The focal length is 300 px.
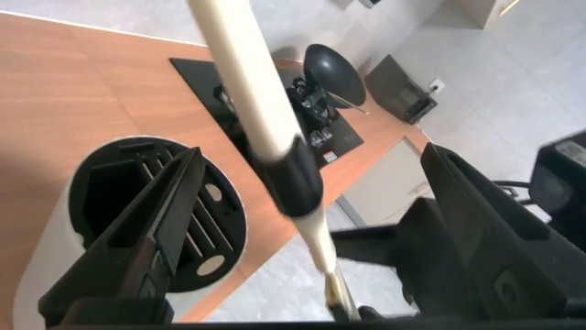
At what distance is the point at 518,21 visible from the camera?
4.811 ft

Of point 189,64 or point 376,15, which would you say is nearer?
point 189,64

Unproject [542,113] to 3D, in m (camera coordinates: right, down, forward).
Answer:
(1.297, -0.283, 1.513)

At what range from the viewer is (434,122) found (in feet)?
5.77

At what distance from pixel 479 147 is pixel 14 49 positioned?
1945mm

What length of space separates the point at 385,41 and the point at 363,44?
0.728 feet

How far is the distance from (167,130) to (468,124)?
168.6 cm

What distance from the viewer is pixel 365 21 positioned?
1.28 m

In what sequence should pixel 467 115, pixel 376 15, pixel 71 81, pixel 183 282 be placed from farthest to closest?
pixel 467 115 → pixel 376 15 → pixel 71 81 → pixel 183 282

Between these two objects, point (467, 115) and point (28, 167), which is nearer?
point (28, 167)

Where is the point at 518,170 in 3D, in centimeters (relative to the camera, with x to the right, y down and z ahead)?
(125.5, 1.9, 162.3)

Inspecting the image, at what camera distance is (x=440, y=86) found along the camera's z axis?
1693 mm

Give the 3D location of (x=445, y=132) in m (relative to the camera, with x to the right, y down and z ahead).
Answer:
(0.901, -0.209, 1.743)

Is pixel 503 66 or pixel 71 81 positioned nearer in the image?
pixel 71 81

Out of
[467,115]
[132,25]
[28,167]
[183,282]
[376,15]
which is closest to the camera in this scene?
[183,282]

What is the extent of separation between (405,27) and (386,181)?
87.7cm

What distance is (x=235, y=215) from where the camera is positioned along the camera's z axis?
268 millimetres

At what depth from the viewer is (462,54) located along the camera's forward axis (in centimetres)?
161.3

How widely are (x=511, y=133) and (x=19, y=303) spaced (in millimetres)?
1992

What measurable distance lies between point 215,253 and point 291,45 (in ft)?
3.26

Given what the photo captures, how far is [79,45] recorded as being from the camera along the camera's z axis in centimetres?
53.0

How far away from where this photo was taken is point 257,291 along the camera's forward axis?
4.363 ft

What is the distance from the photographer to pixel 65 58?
0.49m
